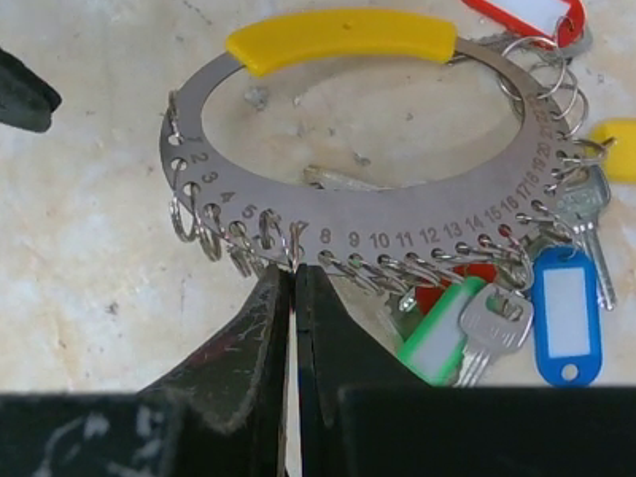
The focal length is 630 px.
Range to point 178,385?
7.8 cm.

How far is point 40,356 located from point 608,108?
21.8 cm.

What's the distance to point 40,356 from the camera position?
22.0 cm.

